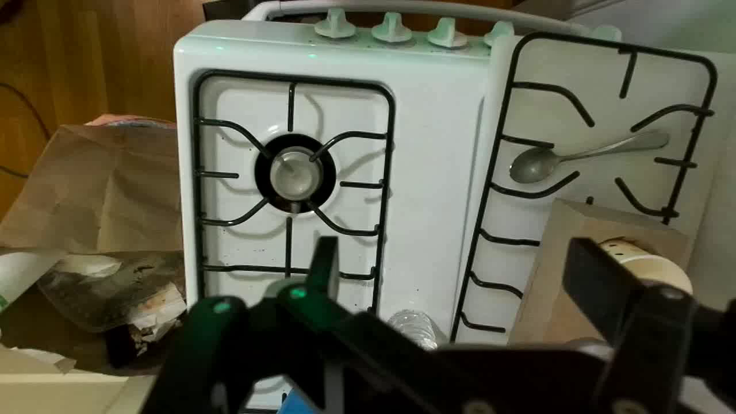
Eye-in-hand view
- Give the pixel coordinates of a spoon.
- (537, 164)
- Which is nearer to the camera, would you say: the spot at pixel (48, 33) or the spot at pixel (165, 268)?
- the spot at pixel (165, 268)
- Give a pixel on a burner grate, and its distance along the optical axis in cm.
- (384, 181), 52 cm
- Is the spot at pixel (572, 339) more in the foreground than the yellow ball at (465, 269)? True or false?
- not found
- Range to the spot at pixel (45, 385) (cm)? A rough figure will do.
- 101 cm
